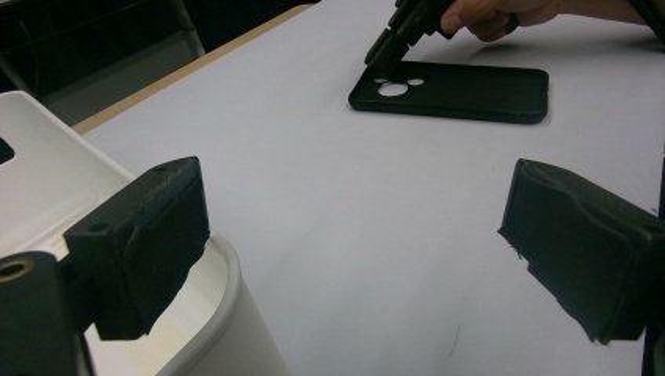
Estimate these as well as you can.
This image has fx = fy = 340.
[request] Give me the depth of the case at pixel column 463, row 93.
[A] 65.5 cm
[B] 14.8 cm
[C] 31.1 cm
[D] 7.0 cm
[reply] [C]
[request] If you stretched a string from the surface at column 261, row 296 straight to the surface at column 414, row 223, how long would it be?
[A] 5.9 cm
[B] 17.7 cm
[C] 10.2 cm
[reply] [C]
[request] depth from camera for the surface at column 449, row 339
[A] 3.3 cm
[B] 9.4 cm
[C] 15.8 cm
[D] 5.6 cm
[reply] [C]
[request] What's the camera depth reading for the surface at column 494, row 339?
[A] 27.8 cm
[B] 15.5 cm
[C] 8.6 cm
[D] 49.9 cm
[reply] [B]
